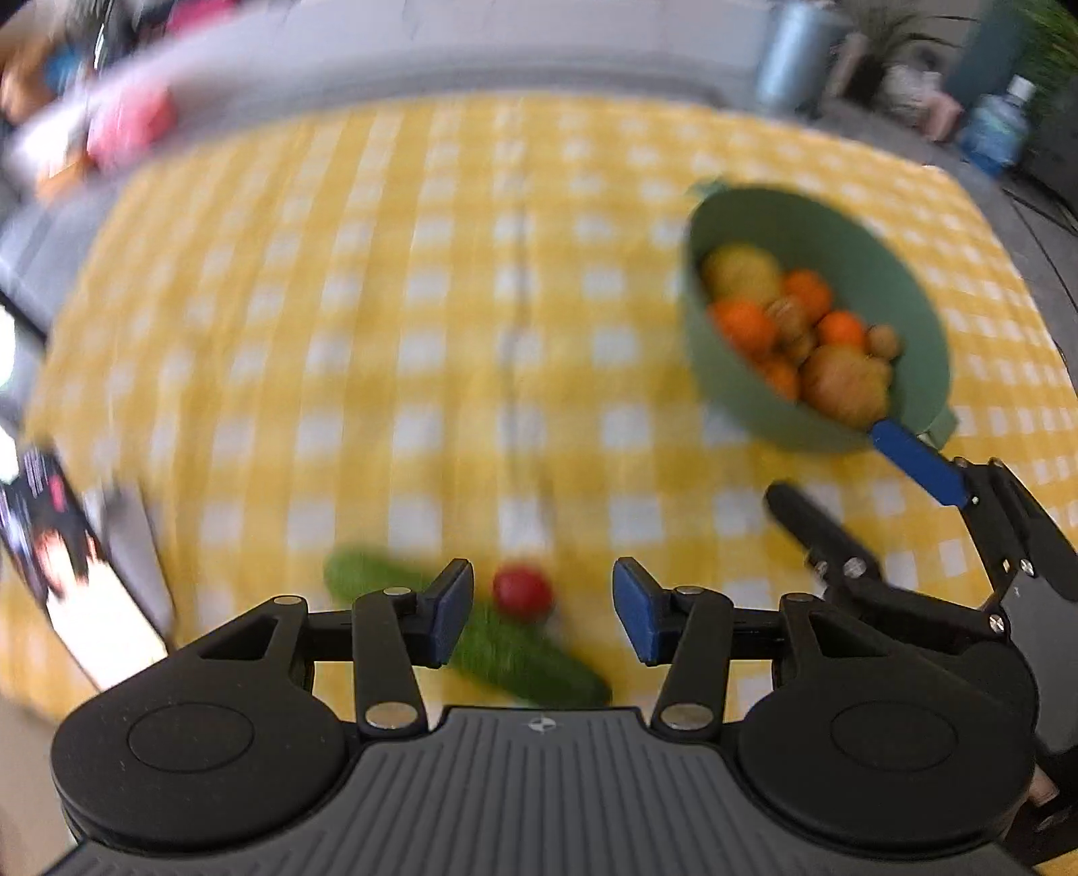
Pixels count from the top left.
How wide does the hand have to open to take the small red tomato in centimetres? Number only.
3.1

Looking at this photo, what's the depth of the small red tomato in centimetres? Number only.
23.7

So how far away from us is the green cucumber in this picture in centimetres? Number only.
21.4

